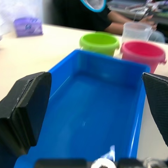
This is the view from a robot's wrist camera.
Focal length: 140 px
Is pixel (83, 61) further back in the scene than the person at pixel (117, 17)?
no
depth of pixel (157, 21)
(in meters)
around 1.033 meters
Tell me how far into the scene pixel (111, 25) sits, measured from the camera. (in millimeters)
around 1019 millimeters
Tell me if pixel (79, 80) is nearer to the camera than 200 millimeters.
no
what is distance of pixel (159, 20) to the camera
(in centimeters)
around 102.3 centimeters
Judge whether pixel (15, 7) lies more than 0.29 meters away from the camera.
yes
